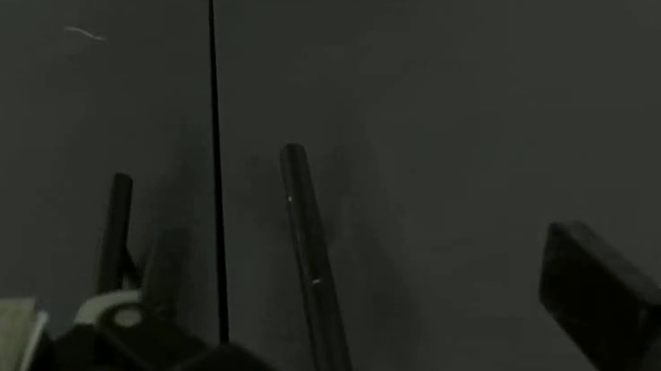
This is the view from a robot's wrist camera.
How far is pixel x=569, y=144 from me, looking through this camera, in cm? 32.4 cm
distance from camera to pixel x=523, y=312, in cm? 25.4 cm
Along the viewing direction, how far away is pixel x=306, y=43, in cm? 43.8 cm
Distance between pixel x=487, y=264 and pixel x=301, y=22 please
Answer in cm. 25.3 cm
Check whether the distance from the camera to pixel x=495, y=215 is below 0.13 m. no
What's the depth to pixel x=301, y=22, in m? 0.462 m
